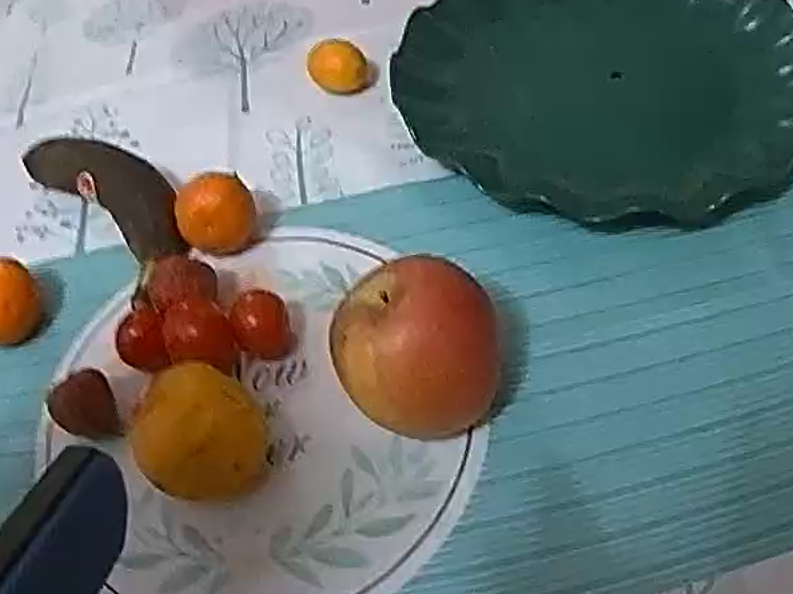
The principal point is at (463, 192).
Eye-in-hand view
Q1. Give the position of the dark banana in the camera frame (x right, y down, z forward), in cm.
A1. (-18.4, -1.4, 39.6)

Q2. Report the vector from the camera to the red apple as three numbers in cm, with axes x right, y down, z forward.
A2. (-1.8, 4.6, 28.8)

